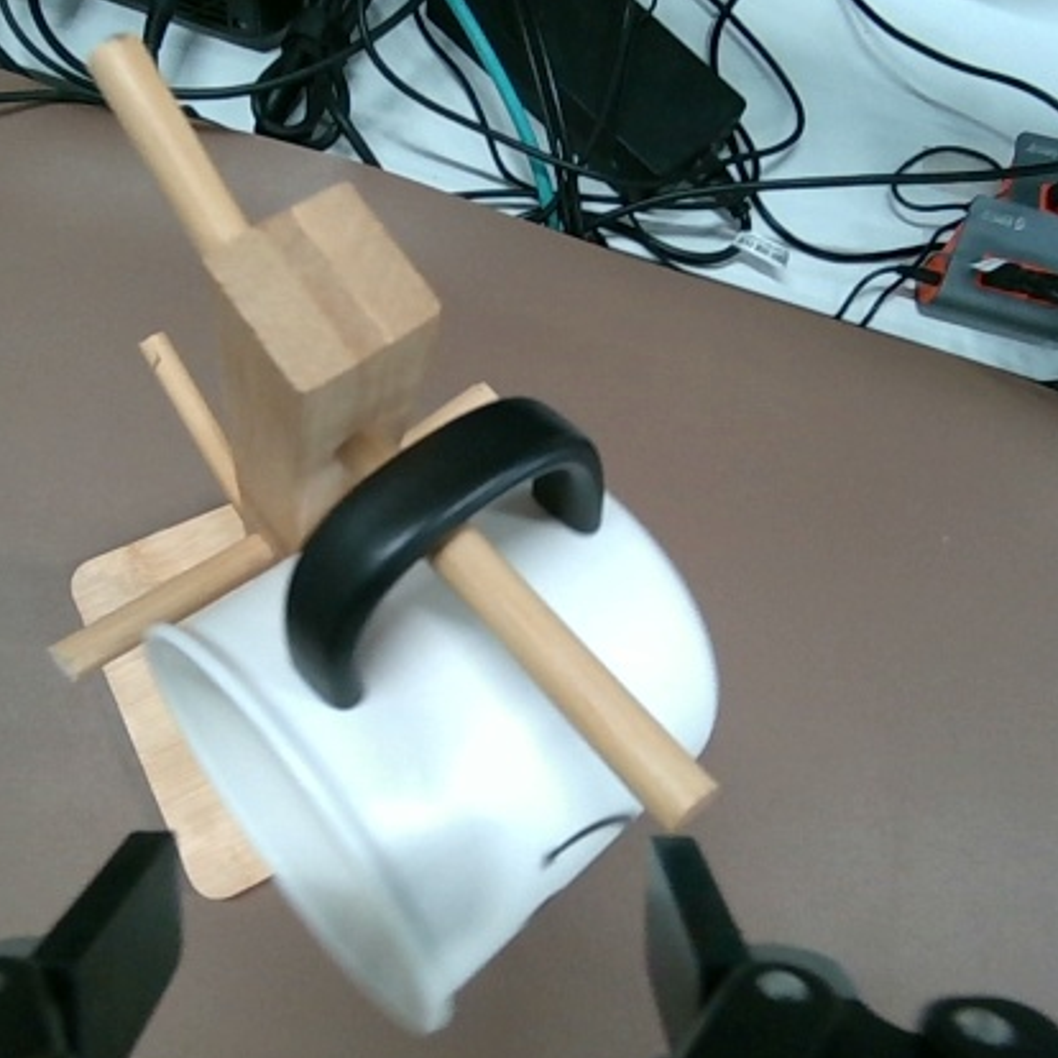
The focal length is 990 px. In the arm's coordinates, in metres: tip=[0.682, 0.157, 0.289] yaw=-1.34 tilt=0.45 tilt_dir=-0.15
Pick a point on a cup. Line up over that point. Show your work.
Cup: at (417, 819)
Spot straight below the gripper: (411, 904)
Error right in the image: about 0.001 m
Error up in the image: about 0.013 m
Image right, in the arm's axes = (cos(yaw), sin(yaw)) = (cos(-1.34), sin(-1.34)) = (0.229, -0.973)
Image up, in the arm's axes = (-sin(yaw), cos(yaw)) = (0.973, 0.229)
Move = error right * image right + error up * image up = 0.001 * (0.229, -0.973) + 0.013 * (0.973, 0.229) = (0.013, 0.002) m
Goal = tip + move = (0.682, 0.157) + (0.013, 0.002) = (0.695, 0.159) m
Distance to move = sqrt(0.013^2 + 0.002^2) = 0.013 m
Lined up before the move (within 0.02 m)? 0.013 < 0.02, so yes
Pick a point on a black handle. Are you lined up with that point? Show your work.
Black handle: at (507, 443)
Spot straight below the gripper: (411, 904)
Error right in the image: about 0.011 m
Error up in the image: about 0.066 m
Image right, in the arm's axes = (cos(yaw), sin(yaw)) = (cos(-1.34), sin(-1.34)) = (0.229, -0.973)
Image up, in the arm's axes = (-sin(yaw), cos(yaw)) = (0.973, 0.229)
Move = error right * image right + error up * image up = 0.011 * (0.229, -0.973) + 0.066 * (0.973, 0.229) = (0.067, 0.004) m
Goal = tip + move = (0.682, 0.157) + (0.067, 0.004) = (0.749, 0.161) m
Distance to move = sqrt(0.067^2 + 0.004^2) = 0.067 m
Lined up (within 0.02 m)? 0.067 >= 0.02, so no
